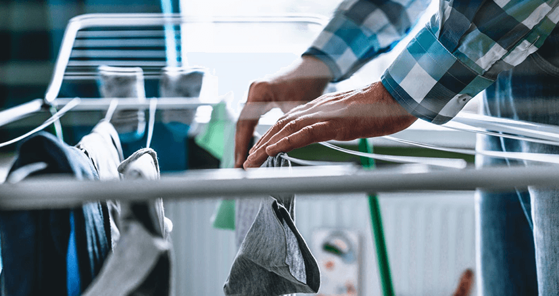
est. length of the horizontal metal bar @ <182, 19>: 61 centimetres.
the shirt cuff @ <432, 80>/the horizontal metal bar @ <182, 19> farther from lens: The horizontal metal bar.
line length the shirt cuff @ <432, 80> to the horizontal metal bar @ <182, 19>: 89 centimetres.
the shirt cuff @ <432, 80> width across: 9 centimetres.
